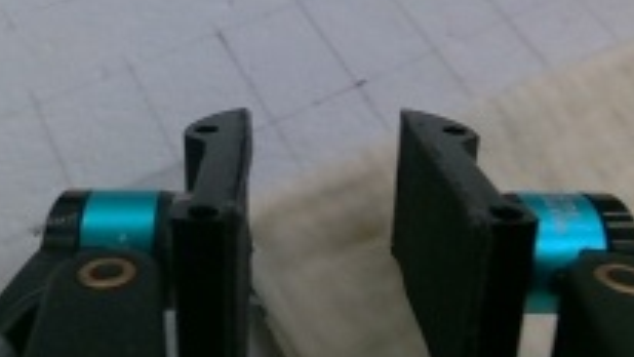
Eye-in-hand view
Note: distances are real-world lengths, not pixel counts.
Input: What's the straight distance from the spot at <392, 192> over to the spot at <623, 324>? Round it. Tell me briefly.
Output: Roughly 0.06 m.
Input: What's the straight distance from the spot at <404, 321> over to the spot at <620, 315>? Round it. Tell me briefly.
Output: Roughly 0.05 m.
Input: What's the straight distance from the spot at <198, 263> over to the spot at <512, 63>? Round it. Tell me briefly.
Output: Roughly 0.10 m.
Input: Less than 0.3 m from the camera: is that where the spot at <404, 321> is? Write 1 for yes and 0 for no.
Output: 1
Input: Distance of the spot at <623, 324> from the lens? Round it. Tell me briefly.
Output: About 0.07 m.
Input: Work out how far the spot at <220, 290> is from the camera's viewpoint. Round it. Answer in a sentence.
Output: I'd estimate 0.07 m.
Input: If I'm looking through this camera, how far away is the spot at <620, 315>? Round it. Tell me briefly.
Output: Roughly 0.07 m from the viewpoint.
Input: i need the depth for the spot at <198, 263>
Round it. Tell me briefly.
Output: Around 0.07 m.
